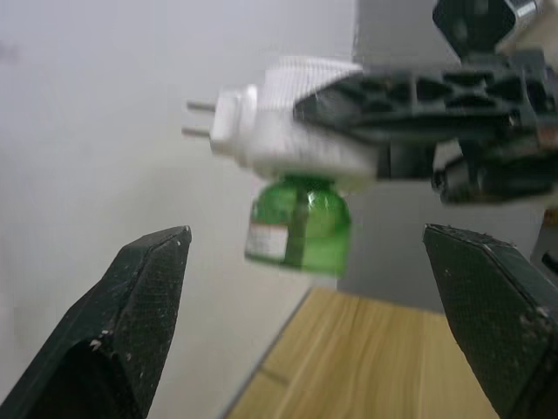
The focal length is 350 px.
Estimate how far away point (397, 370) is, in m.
0.425
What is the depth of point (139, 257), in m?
0.074
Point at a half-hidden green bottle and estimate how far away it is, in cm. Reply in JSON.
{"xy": [299, 230], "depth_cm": 11.9}
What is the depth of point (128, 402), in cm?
6.3
